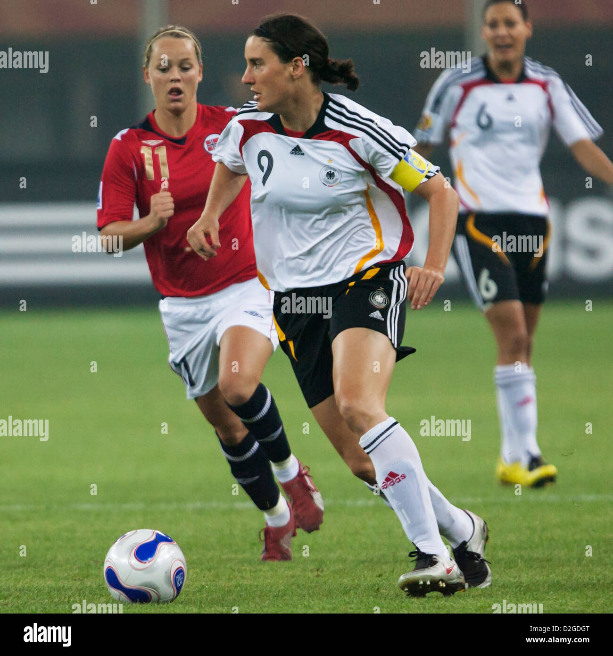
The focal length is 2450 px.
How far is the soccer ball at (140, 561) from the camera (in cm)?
863.3
